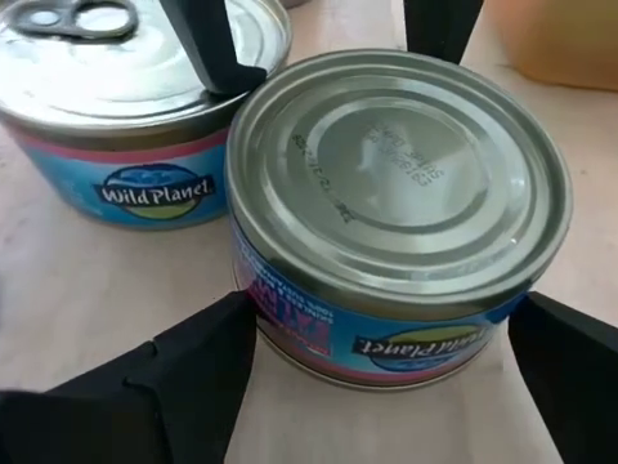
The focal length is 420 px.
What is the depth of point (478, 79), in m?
0.109
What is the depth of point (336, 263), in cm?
7.8
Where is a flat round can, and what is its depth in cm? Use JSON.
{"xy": [397, 221], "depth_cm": 8.4}
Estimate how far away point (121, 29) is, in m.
0.119
